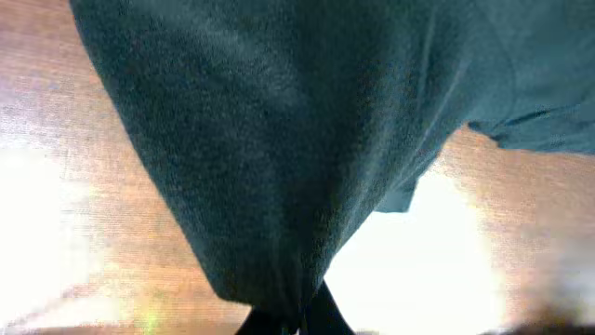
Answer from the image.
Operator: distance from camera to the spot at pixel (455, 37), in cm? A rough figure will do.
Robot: The spot at pixel (455, 37) lies at roughly 19 cm from the camera.
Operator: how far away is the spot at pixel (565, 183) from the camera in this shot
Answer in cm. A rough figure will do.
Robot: The spot at pixel (565, 183) has a depth from the camera of 26 cm.
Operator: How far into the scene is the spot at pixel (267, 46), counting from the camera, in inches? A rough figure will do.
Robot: The distance from the camera to the spot at pixel (267, 46) is 7 in.
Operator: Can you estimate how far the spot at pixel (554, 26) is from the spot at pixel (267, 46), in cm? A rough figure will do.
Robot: The Euclidean distance from the spot at pixel (267, 46) to the spot at pixel (554, 26) measures 19 cm.
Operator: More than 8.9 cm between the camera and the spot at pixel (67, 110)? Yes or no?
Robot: yes
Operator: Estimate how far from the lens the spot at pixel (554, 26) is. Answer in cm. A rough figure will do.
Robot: The spot at pixel (554, 26) appears at a camera distance of 20 cm.
